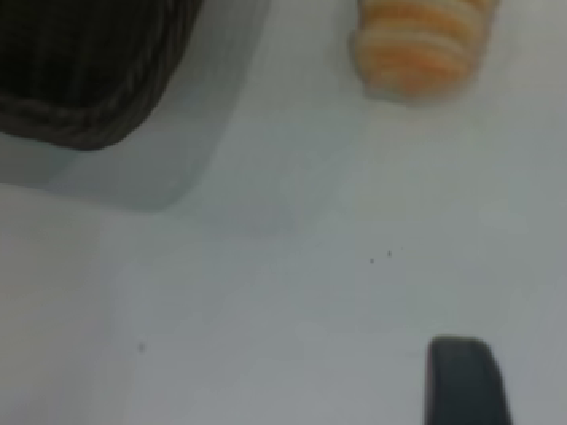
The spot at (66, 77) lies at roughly 463 millimetres from the camera.
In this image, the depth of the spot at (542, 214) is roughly 446 millimetres.
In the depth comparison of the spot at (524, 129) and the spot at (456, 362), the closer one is the spot at (456, 362).
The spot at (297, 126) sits 468 millimetres from the camera.
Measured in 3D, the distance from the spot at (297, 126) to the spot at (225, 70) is 47 millimetres.
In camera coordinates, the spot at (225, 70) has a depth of 480 millimetres.
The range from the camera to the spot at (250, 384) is 432 millimetres.
